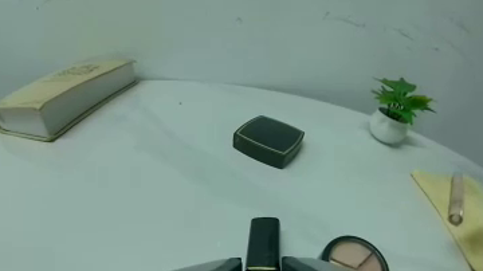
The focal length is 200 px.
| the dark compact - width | 67 mm |
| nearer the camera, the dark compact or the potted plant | the dark compact |
